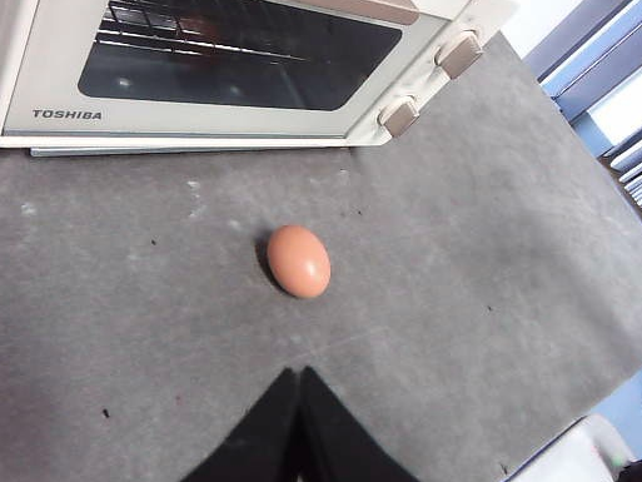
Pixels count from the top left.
How far would my fingertips travel in a straight line to get to the egg in centimeters? A rough figure will do.
Answer:
30
